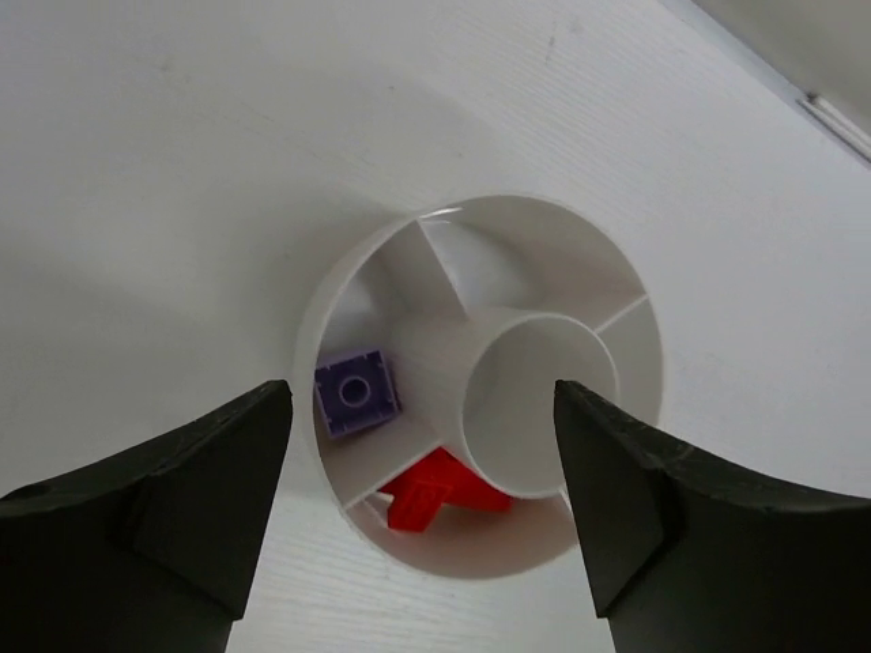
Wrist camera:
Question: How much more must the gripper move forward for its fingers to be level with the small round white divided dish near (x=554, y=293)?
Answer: 10.5 cm

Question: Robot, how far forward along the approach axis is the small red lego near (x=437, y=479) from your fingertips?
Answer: 0.6 cm

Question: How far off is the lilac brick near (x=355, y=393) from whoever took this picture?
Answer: 22.7 cm

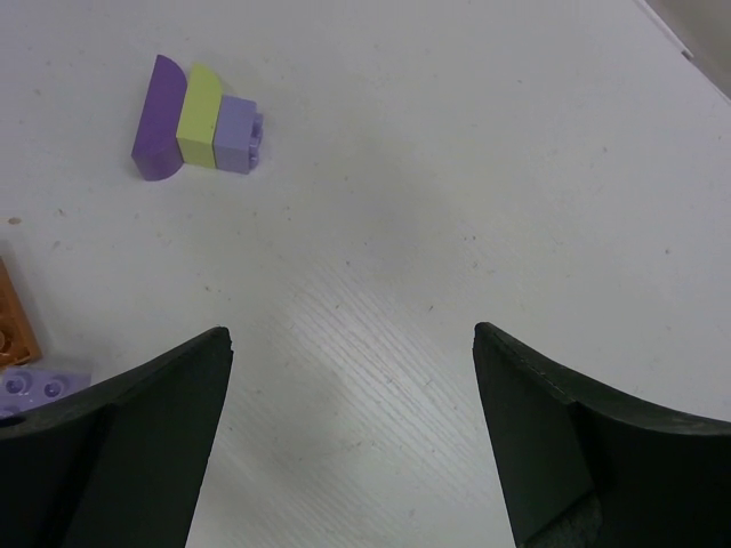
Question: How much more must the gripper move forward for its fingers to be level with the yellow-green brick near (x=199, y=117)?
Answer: 14.5 cm

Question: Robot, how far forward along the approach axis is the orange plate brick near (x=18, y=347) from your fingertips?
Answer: 3.5 cm

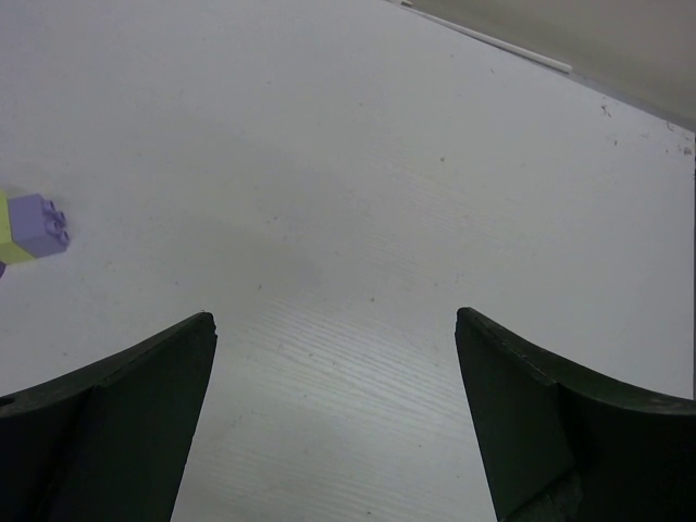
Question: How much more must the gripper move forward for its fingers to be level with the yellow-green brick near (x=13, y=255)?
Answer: 11.0 cm

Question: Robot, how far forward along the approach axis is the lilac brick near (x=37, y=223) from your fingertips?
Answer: 12.2 cm

